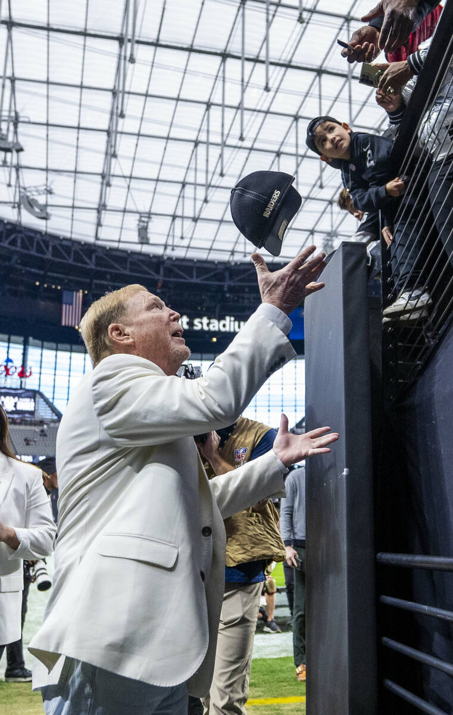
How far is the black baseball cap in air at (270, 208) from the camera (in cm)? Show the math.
Edges: (272, 170), (272, 256)
Actual span: about 27.6 cm
Apparent span = 256 - 170 = 86 px
Focal length: about 640 px
Depth = focal length * actual span / apparent span = 640 * 27.6 / 86 = 205.4 cm
